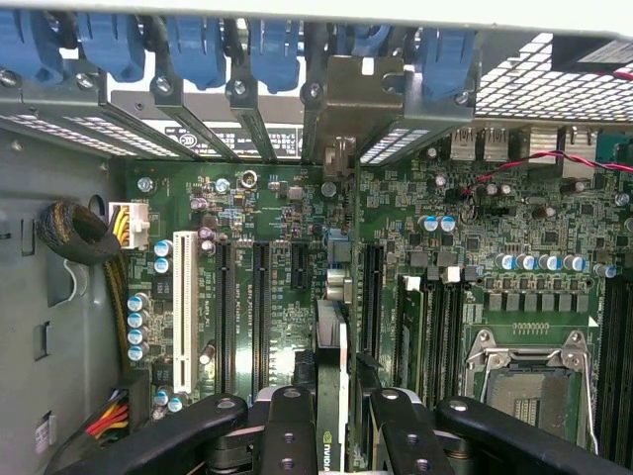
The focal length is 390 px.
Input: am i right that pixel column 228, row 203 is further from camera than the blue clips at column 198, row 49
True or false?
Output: True
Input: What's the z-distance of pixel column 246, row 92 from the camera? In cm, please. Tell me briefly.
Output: Pixel column 246, row 92 sits about 10.4 cm away.
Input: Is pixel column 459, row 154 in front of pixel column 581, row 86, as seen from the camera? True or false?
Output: False
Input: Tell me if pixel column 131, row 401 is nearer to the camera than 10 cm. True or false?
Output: False
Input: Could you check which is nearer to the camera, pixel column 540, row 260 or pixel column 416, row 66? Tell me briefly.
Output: Pixel column 416, row 66 is closer to the camera.
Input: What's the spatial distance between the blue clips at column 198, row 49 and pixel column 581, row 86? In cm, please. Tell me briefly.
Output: It's about 13.0 cm.
